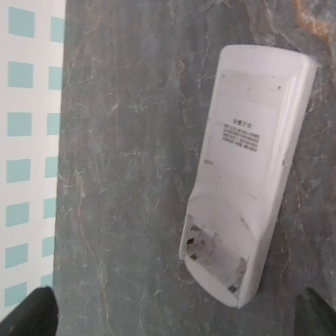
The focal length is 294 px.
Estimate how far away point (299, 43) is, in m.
0.162
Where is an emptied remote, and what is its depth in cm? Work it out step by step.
Position in the image: (246, 167)
Edges: (207, 292), (272, 47)
Size in the image = √((272 − 207)² + (292 − 47)²) = 253 px
True size ≈ 14.9 cm
Depth = focal length × true size ÷ size in the image = 294 × 14.9 ÷ 253 = 17.3 cm
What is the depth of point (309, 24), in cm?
15.8
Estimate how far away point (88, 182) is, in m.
0.335
